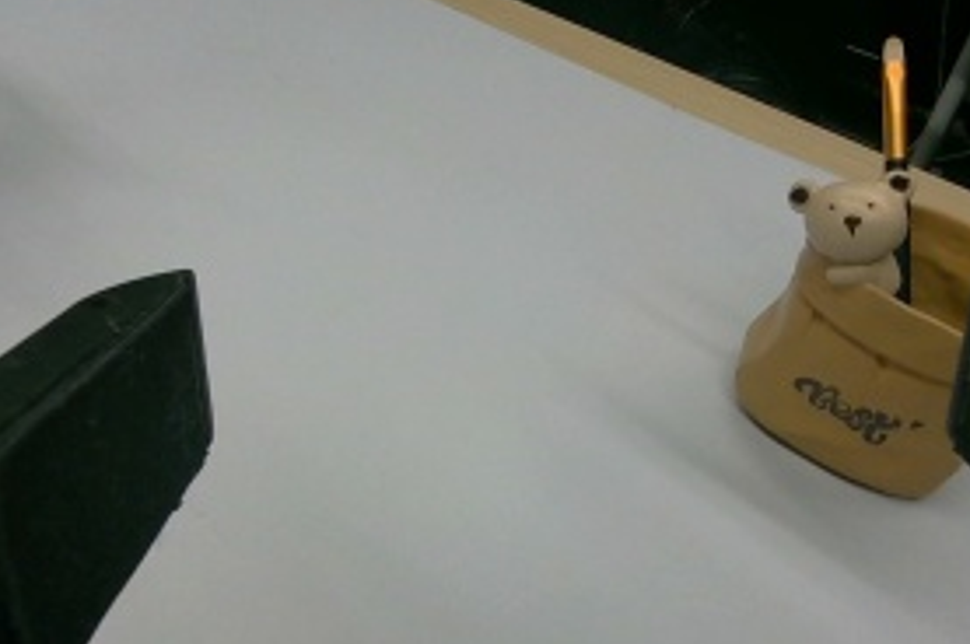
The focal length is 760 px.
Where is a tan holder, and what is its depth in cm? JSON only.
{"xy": [849, 362], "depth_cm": 23.8}
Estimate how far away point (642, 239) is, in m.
0.36
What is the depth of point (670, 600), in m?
0.22
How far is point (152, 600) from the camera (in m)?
0.21
